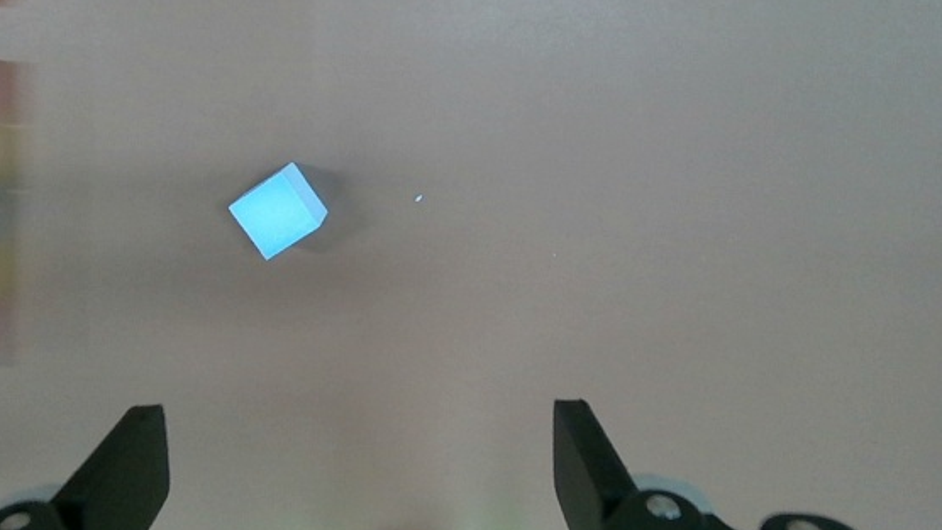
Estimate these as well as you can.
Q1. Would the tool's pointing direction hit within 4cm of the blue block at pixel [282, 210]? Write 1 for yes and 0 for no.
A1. 0

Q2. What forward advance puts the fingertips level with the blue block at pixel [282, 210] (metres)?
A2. Roughly 0.424m

